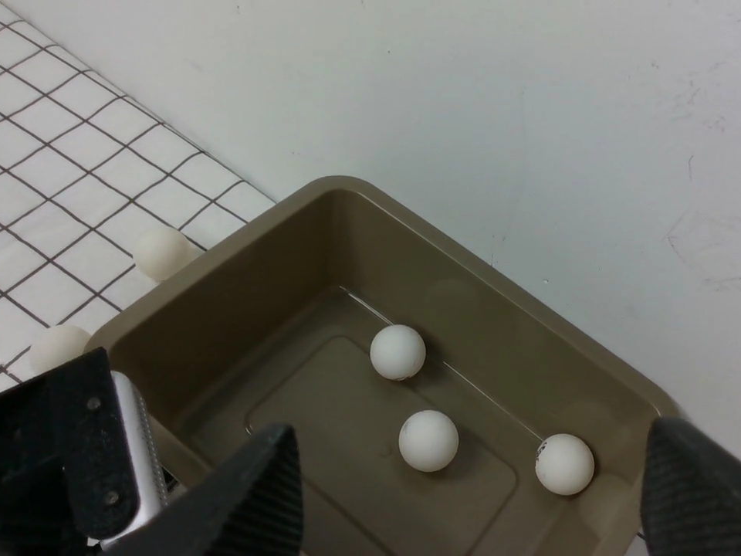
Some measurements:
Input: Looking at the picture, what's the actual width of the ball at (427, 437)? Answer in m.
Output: 0.039 m
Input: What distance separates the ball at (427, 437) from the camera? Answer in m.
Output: 0.463 m
